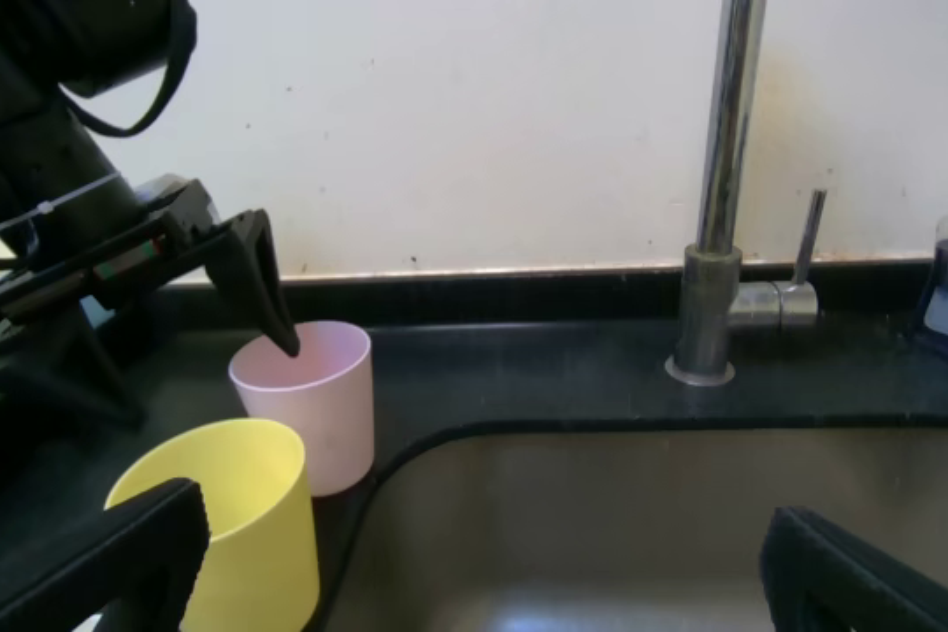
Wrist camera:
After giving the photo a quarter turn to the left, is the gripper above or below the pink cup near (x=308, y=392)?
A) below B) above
B) above
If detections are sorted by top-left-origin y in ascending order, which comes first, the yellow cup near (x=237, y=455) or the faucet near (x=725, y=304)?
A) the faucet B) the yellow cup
A) the faucet
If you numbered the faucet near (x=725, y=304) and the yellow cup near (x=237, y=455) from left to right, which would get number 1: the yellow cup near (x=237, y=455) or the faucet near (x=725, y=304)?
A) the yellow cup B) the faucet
A) the yellow cup
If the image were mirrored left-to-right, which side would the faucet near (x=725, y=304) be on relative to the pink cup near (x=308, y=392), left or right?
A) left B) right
A) left
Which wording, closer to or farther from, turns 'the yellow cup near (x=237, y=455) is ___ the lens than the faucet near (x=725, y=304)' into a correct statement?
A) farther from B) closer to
B) closer to
